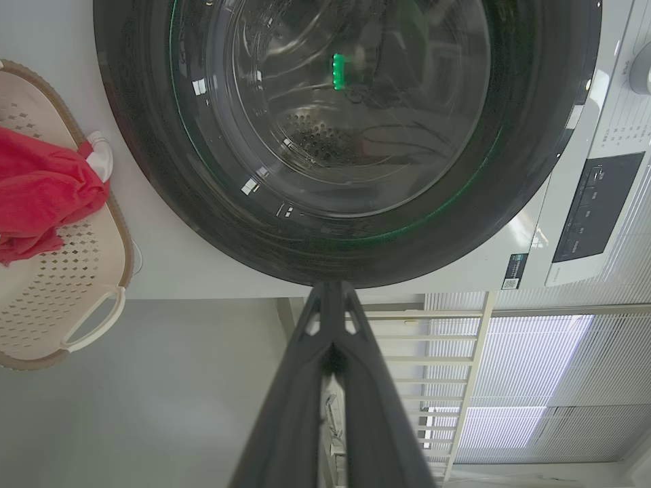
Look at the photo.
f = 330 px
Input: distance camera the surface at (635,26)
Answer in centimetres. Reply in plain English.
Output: The surface at (635,26) sits about 30 cm away.
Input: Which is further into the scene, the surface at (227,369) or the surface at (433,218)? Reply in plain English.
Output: I think the surface at (227,369).
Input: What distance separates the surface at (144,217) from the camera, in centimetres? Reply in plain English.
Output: Depth: 47 cm.
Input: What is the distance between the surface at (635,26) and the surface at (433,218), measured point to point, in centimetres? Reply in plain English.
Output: Close to 28 cm.
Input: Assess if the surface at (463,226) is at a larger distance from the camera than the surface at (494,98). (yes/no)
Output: Yes.
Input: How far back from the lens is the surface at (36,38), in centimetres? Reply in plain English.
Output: Estimated at 35 cm.
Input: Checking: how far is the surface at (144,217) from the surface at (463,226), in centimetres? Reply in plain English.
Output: My estimate is 43 cm.
